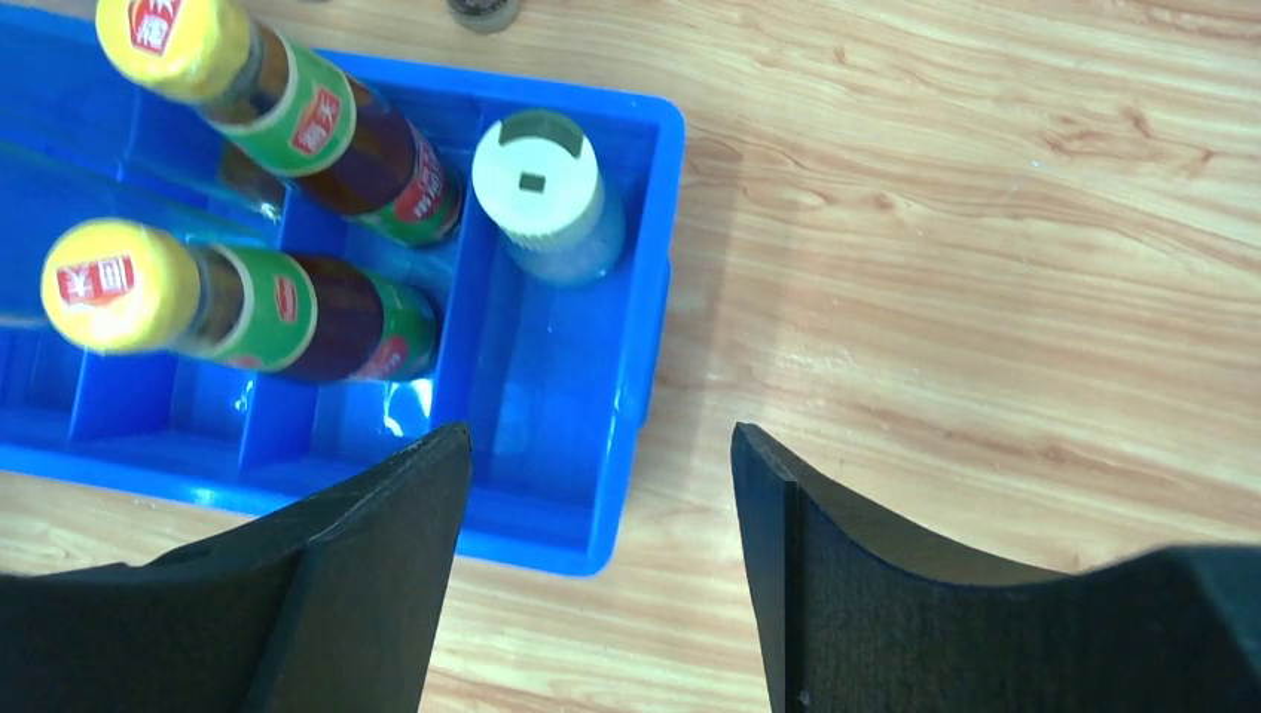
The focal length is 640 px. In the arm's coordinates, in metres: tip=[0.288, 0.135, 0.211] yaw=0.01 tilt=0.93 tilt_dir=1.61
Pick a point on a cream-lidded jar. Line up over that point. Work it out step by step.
Cream-lidded jar: pixel (540, 184)
Where the gripper would land: (620, 419)
Error right in the picture: about -0.029 m
Error up in the picture: about 0.086 m
Picture right, in the arm's axes = (cos(yaw), sin(yaw)) = (cos(0.01), sin(0.01)) = (1.000, 0.010)
Picture up, in the arm's axes = (-sin(yaw), cos(yaw)) = (-0.010, 1.000)
Move = error right * picture right + error up * picture up = -0.029 * (1.000, 0.010) + 0.086 * (-0.010, 1.000) = (-0.030, 0.086) m
Goal = tip + move = (0.288, 0.135) + (-0.030, 0.086) = (0.258, 0.221) m
Length of the move = sqrt((-0.030)^2 + 0.086^2) = 0.091 m
Lined up to begin with (within 0.02 m)? 0.091 >= 0.02, so no
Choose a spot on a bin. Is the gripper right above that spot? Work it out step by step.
Bin: pixel (543, 379)
Where the gripper would land: (620, 419)
Error right in the picture: about -0.046 m
Error up in the picture: about 0.017 m
Picture right, in the arm's axes = (cos(yaw), sin(yaw)) = (cos(0.01), sin(0.01)) = (1.000, 0.010)
Picture up, in the arm's axes = (-sin(yaw), cos(yaw)) = (-0.010, 1.000)
Move = error right * picture right + error up * picture up = -0.046 * (1.000, 0.010) + 0.017 * (-0.010, 1.000) = (-0.046, 0.017) m
Goal = tip + move = (0.288, 0.135) + (-0.046, 0.017) = (0.242, 0.152) m
Length of the move = sqrt((-0.046)^2 + 0.017^2) = 0.049 m
Lined up (within 0.02 m)? 0.049 >= 0.02, so no
